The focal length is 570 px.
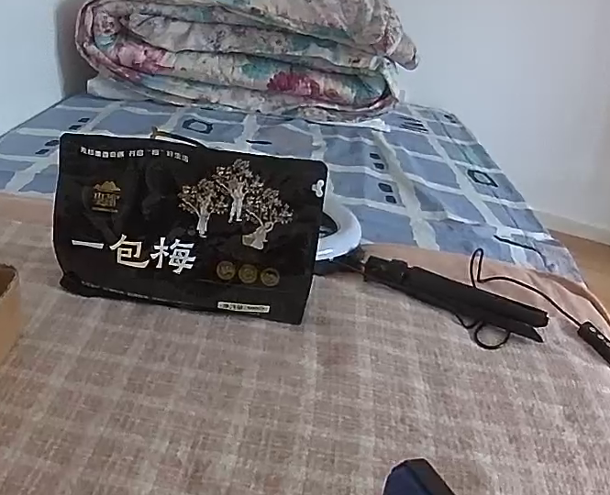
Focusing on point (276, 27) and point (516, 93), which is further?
point (516, 93)

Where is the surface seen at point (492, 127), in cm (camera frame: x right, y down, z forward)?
(61.8, -38.0, 172.7)

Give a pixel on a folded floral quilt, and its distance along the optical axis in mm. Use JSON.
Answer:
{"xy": [246, 39], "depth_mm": 1171}

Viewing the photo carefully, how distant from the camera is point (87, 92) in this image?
1199mm

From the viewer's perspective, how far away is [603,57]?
160.7 cm

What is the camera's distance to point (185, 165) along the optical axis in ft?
1.546

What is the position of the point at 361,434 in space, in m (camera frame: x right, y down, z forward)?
(0.047, 0.137, 0.405)

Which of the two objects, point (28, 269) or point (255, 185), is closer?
point (255, 185)

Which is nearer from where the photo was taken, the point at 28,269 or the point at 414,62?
the point at 28,269

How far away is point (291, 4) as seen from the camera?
3.656 feet

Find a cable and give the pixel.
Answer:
(490, 347)

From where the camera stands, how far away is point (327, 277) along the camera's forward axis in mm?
607

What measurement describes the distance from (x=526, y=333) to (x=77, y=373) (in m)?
0.447

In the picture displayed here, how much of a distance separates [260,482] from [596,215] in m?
1.878

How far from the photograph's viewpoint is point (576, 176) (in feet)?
5.866

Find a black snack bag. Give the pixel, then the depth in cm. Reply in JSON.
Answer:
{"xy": [191, 241], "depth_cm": 49.0}

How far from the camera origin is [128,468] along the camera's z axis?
33.4cm

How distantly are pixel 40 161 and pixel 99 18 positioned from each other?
1.495 ft

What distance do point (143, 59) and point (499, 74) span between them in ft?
3.604

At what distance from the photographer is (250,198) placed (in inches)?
19.06
